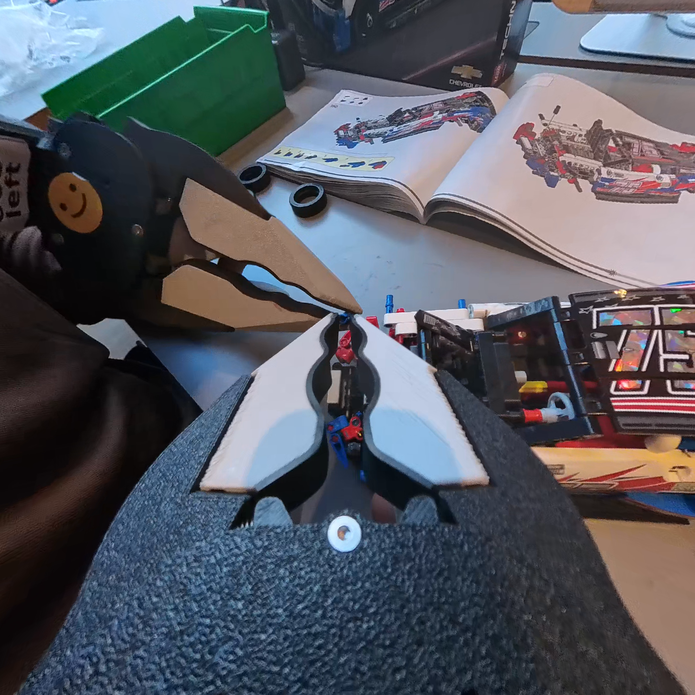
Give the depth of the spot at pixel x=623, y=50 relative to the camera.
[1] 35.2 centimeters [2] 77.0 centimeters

[1]

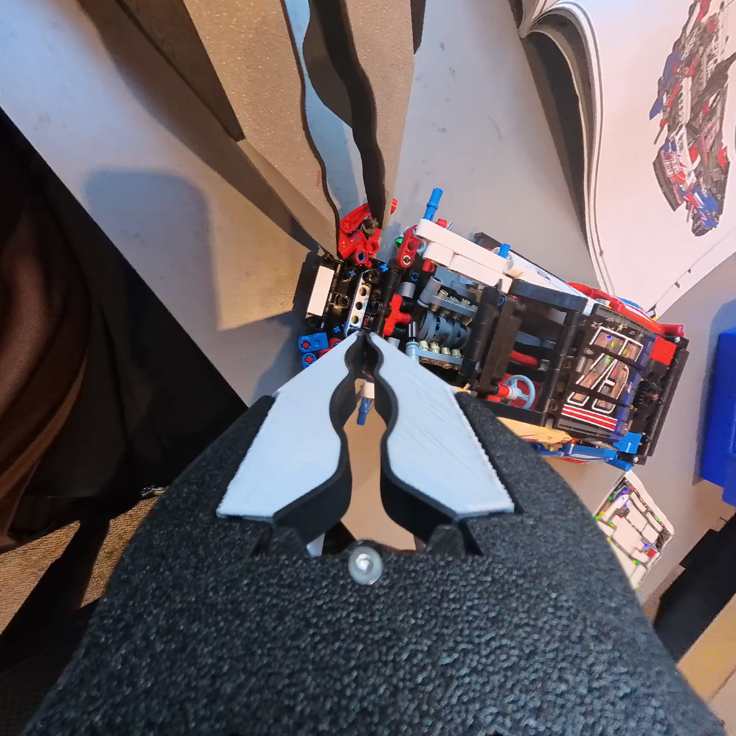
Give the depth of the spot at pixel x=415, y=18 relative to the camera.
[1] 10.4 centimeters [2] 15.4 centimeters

[1]

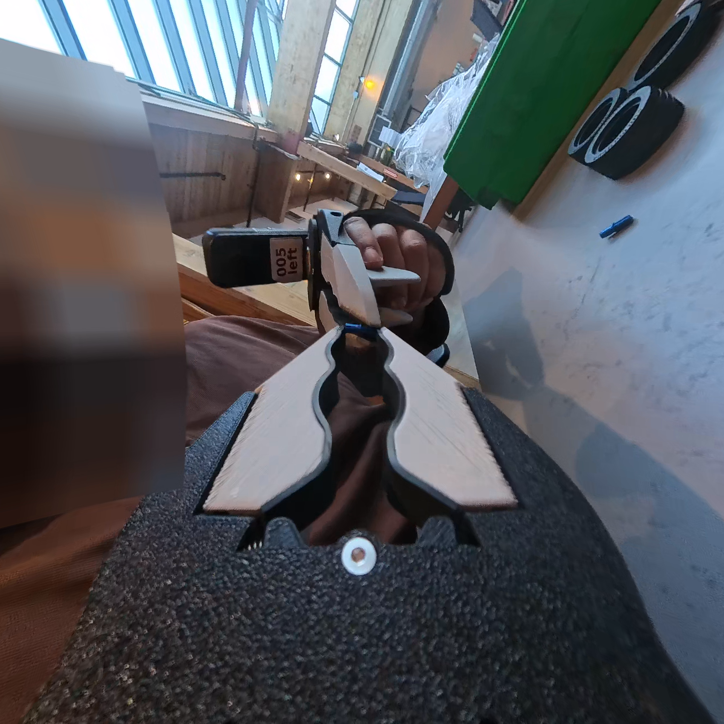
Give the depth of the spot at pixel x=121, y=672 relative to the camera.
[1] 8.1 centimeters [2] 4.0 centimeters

[2]

